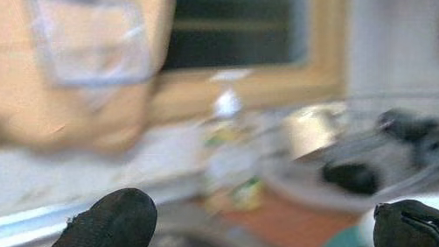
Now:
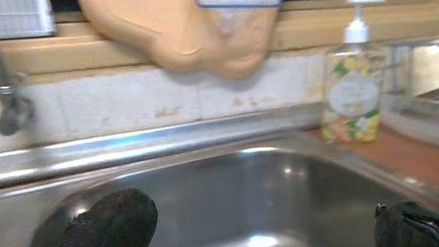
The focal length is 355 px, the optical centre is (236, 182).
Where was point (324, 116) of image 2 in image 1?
[209, 186]
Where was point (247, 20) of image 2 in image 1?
[115, 95]
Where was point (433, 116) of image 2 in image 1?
[311, 179]
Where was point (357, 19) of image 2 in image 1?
[226, 93]
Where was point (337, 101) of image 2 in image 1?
[218, 171]
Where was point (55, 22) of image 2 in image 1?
out of view
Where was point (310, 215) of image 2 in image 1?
out of view
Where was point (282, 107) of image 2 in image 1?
[167, 177]
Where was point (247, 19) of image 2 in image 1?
[116, 94]
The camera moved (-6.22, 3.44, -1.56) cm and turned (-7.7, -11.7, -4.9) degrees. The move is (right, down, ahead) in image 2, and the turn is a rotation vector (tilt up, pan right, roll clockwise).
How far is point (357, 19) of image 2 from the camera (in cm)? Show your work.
In image 1: (226, 93)
Lens distortion: small
Corrected for the turn = (226, 93) rotated by (7.7, 11.7, 4.9) degrees = (311, 41)
Shift in x = 311 - 357 = -46 px
Pixels from centre = 311 - 236 = 75 px
Depth = (focal length * move right - pixels from centre * move ahead) / shift = (355 * (-6.22) - 75 * (-1.56)) / (-46) = (-2208.1 - (-117)) / (-46) = -2091.1 / (-46) = 45.5 cm
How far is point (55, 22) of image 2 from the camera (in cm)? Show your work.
In image 1: out of view, so can't triangulate
Depth ≈ 46.6 cm
